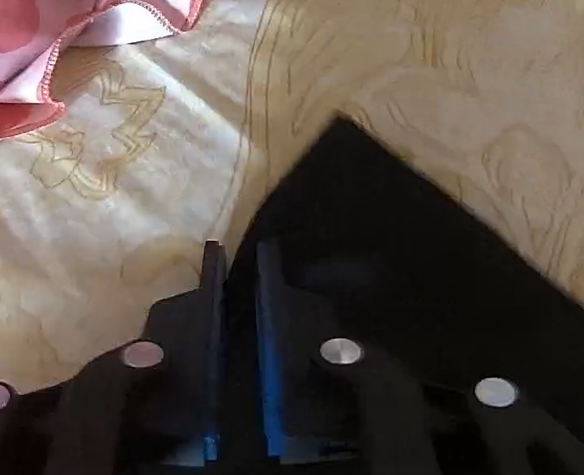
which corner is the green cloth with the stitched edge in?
The cloth with the stitched edge is pink rather than green, and it's in the top left corner.
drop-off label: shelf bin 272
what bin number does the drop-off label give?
The label gives bin 272.
I'm trying to figure out how much farther back the cream patterned bedsheet at (485, 58) is than point (206, 442). Any idea? Reply in plain English.
Roughly 95 millimetres farther from the camera.
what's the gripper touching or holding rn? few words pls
black fabric
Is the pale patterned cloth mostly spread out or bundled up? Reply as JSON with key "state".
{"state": "spread out"}
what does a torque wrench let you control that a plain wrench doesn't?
how tightly a fastener is turned
camera to point (5, 403) distance pls
Reply in plain English.
It's roughly 66 millimetres from the lens.
